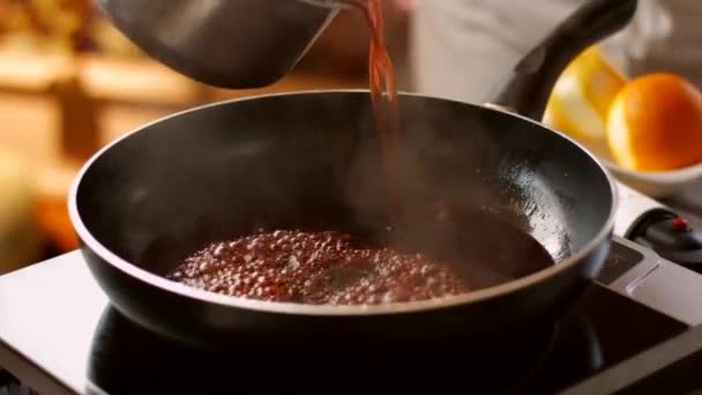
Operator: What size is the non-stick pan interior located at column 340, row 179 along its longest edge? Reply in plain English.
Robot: Around 12.1 inches, longest side.
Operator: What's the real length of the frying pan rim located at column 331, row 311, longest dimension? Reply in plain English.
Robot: 9.2 inches, roughly.
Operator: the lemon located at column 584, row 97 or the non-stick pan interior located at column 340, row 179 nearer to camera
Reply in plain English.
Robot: The non-stick pan interior is closest.
